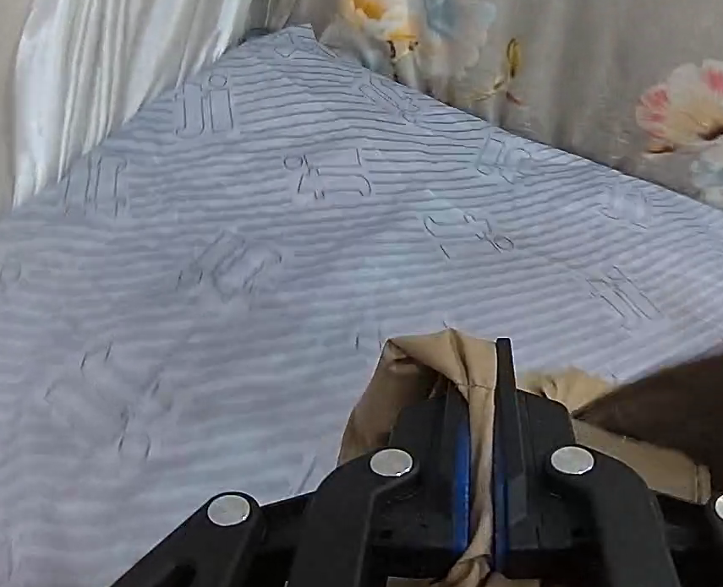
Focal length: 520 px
* **range to the point at (x=397, y=283):** 58.9 centimeters
* **farther target (the point at (x=550, y=286), the point at (x=358, y=63)):** The point at (x=358, y=63)
* **the point at (x=602, y=519) camera depth:** 6.2 centimeters
* **the point at (x=227, y=208) depth (from camera):** 62.5 centimeters
* **sensor-to-point at (x=128, y=310) distance:** 48.2 centimeters
* **lens-to-point at (x=231, y=415) distance:** 42.6 centimeters
